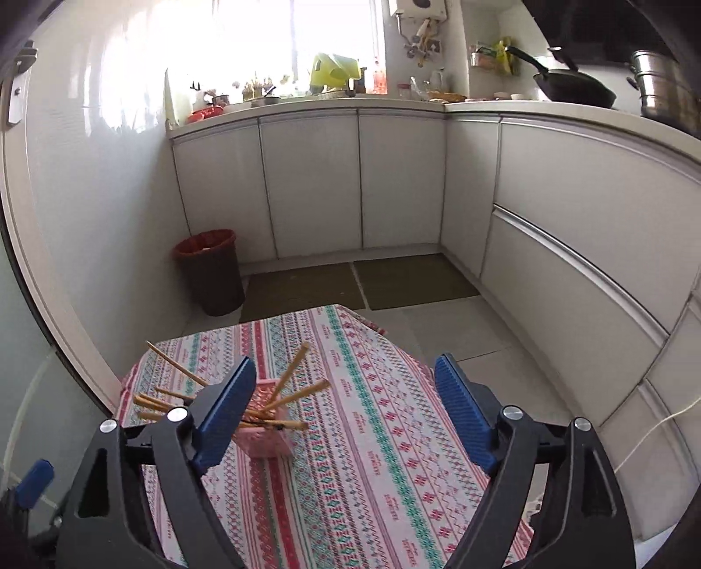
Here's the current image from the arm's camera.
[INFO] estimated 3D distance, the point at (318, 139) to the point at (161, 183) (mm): 654
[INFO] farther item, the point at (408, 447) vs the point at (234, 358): point at (234, 358)
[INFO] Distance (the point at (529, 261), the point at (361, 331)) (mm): 567
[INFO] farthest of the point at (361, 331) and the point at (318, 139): point at (318, 139)
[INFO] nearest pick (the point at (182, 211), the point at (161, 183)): point at (161, 183)
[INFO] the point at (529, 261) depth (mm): 680
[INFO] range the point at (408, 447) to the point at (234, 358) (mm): 351
